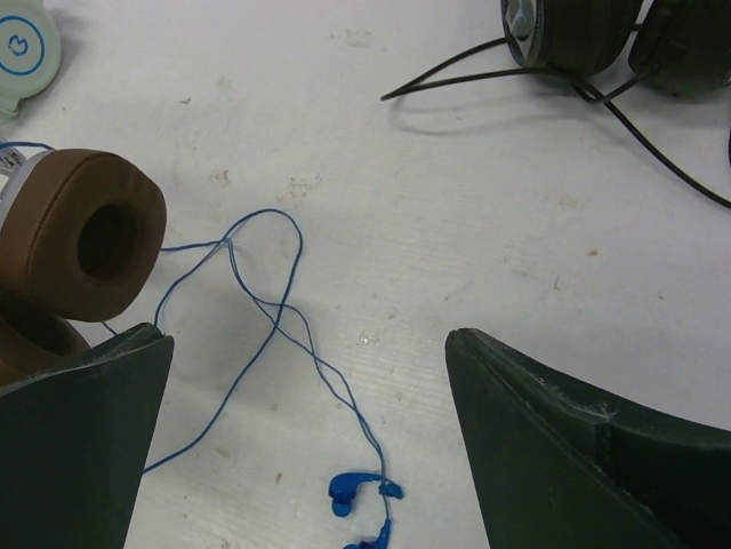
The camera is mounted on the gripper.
Check which of pixel x=15, y=386 and pixel x=209, y=130 is farther from the camera. Answer: Pixel x=209, y=130.
Please tell me the depth of pixel x=280, y=216 as seen from the camera. (in centimeters) No need to be exact. Answer: 37 centimeters.
depth of pixel x=414, y=244
(in centimeters) No need to be exact. Answer: 34 centimeters.
camera to pixel x=522, y=414 distance pls
(in centimeters) No need to be exact. Answer: 10 centimeters.
Range to pixel x=624, y=501 (centimeters)? No need to be exact. Answer: 7 centimeters.
Need depth of pixel x=594, y=390 from the camera. (in centimeters) No need to be exact. Answer: 10 centimeters.
Distance between pixel x=280, y=216 and pixel x=594, y=390 please
(in centimeters) No need to be exact. Answer: 30 centimeters.
Between pixel x=414, y=244 and pixel x=15, y=386, what's the distance (centimeters)? No need to be exact. Answer: 27 centimeters.
